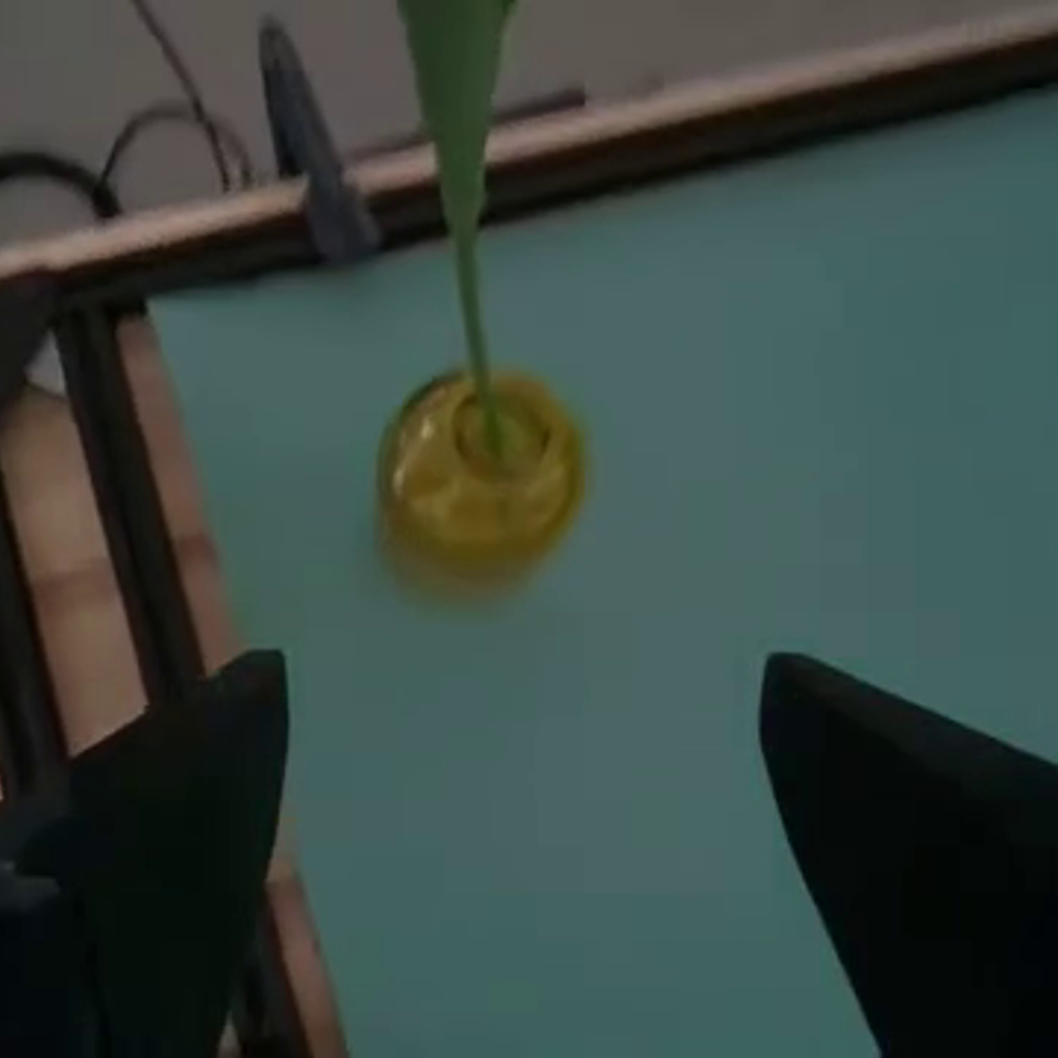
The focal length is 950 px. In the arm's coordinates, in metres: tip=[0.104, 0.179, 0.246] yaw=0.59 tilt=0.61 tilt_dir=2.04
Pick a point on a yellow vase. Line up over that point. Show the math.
Yellow vase: pixel (480, 504)
Where the gripper would land: (425, 760)
Gap right in the image ~ 0.011 m
Gap up in the image ~ 0.070 m
Image right, in the arm's axes = (cos(yaw), sin(yaw)) = (cos(0.59), sin(0.59)) = (0.831, 0.556)
Image up, in the arm's axes = (-sin(yaw), cos(yaw)) = (-0.556, 0.831)
Move = gap right * image right + gap up * image up = 0.011 * (0.831, 0.556) + 0.070 * (-0.556, 0.831) = (-0.030, 0.064) m
Goal = tip + move = (0.104, 0.179) + (-0.030, 0.064) = (0.074, 0.243) m
Length of the move = sqrt((-0.030)**2 + 0.064**2) = 0.071 m
Lined up to begin with (within 0.02 m)? 0.071 >= 0.02, so no
